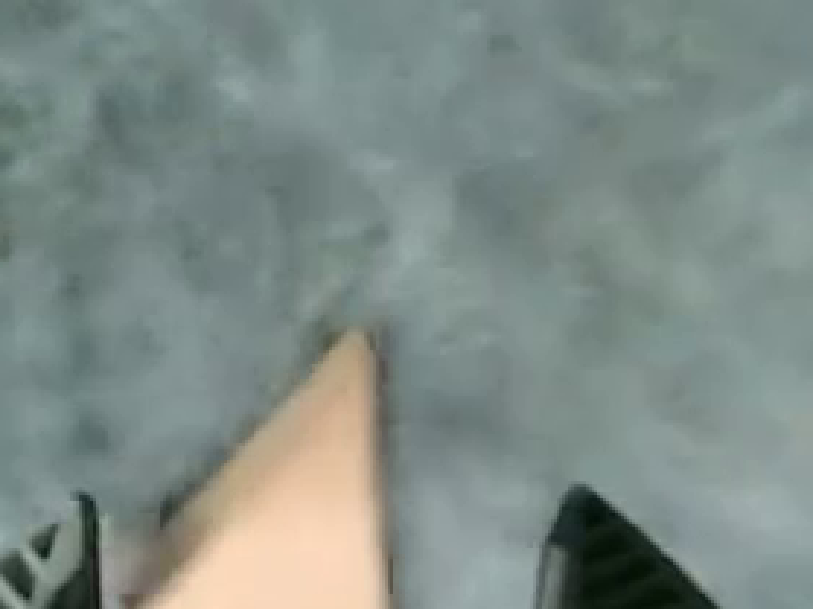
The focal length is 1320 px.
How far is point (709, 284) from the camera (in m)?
0.13
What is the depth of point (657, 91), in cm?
11.9
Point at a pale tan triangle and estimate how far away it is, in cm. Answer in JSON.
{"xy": [284, 552], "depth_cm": 13.5}
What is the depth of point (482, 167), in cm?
12.3
